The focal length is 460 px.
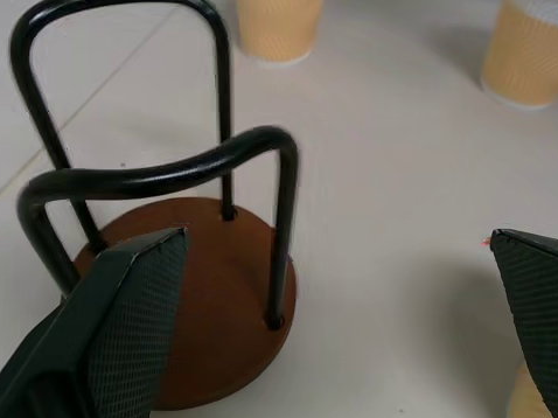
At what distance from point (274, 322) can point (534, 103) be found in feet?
0.813

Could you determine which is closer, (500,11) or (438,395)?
(438,395)

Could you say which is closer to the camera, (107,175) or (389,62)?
(107,175)

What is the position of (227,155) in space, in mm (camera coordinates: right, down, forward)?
(-11, -11, 100)

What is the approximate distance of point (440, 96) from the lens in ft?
1.070

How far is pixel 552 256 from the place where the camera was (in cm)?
7.9

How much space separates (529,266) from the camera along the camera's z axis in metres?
0.087

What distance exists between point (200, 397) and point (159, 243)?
116mm

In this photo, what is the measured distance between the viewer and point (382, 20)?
387mm

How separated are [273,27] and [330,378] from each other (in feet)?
0.762

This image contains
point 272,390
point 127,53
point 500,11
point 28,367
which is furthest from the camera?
point 127,53

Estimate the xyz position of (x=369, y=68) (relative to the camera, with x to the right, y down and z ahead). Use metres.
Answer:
(0.068, -0.106, 0.344)

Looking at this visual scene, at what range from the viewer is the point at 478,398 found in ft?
0.634

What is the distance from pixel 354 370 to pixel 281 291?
0.053m

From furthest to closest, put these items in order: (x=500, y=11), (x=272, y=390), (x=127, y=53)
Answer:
1. (x=127, y=53)
2. (x=500, y=11)
3. (x=272, y=390)

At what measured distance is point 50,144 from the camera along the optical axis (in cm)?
15.9

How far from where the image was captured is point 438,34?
1.235ft

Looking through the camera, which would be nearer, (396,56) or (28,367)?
(28,367)

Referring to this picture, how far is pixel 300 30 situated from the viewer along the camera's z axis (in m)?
0.325

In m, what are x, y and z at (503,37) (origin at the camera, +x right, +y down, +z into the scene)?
(0.148, -0.113, 0.297)

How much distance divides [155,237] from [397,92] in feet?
0.899

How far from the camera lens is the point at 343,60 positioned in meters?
0.350

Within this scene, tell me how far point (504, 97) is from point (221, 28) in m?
0.244
